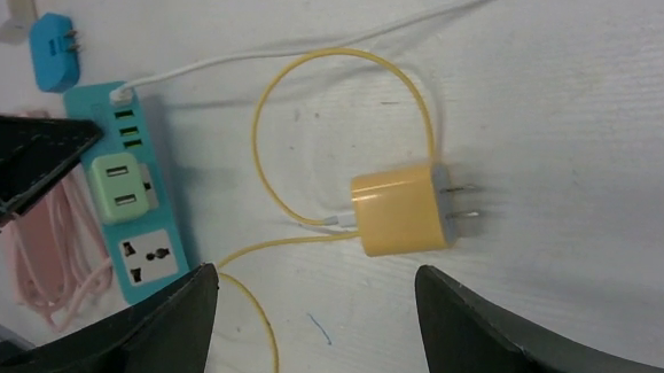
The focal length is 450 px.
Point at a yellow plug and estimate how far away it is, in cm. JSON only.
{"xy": [404, 207], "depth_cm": 21.2}
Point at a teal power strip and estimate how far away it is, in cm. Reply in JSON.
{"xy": [143, 241], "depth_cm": 30.8}
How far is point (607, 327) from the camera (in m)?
0.195
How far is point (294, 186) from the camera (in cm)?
28.5
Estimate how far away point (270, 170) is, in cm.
29.5
